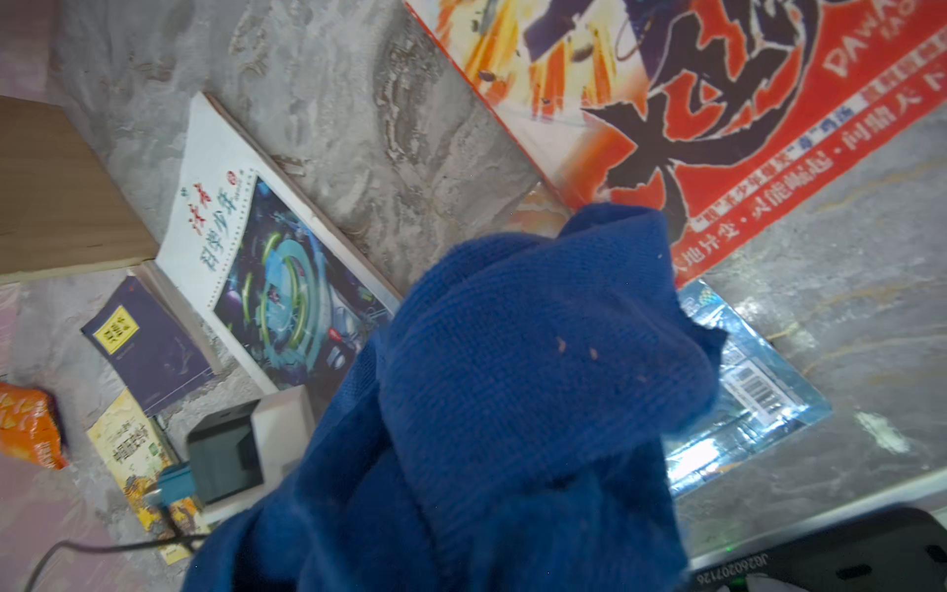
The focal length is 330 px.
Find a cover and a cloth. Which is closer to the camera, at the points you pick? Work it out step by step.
Cover: at (133, 331), depth ≈ 38.7 cm
Cloth: at (528, 389), depth ≈ 6.3 cm
Compare the depths: 6.3 < 38.7
Answer: cloth
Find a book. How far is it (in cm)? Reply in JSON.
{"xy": [274, 278], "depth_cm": 29.9}
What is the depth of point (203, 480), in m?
0.15
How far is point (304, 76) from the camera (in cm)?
25.3
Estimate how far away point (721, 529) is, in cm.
20.9
